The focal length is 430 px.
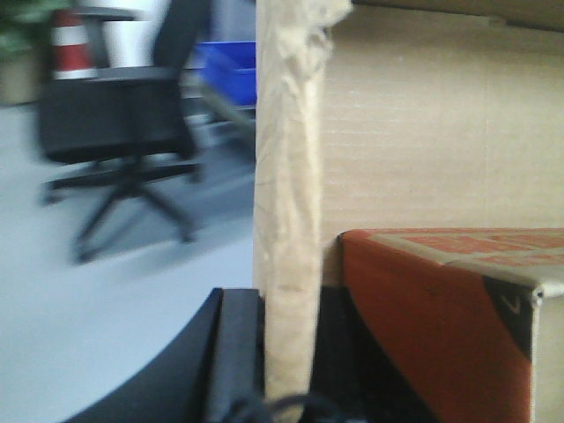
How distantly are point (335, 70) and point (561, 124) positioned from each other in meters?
0.146

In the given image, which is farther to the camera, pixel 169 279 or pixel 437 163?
pixel 169 279

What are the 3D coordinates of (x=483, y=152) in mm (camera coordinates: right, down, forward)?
(135, -25, 279)

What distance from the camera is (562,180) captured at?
0.266m

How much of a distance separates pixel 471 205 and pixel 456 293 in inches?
6.28

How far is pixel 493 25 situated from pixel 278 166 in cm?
26.0

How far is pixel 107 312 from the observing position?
134.0cm

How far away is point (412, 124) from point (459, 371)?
0.480 feet

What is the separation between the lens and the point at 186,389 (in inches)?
2.70

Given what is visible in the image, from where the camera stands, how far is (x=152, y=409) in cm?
6.3

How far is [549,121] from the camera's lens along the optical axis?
0.988 ft

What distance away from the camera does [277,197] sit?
0.284 feet

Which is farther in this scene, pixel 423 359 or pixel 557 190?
pixel 557 190

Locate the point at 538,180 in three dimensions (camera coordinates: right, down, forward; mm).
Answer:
(182, -8, 298)

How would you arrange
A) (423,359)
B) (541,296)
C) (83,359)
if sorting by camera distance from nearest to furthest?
(541,296), (423,359), (83,359)

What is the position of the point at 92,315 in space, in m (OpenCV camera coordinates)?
(-0.546, 0.377, 1.329)

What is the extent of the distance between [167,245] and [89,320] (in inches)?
19.12

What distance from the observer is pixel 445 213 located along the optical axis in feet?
0.833

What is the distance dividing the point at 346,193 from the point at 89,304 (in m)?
1.352

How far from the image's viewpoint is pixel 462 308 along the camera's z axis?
0.442 ft

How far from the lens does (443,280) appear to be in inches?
5.54

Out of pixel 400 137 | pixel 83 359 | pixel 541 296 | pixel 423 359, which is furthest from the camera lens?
pixel 83 359
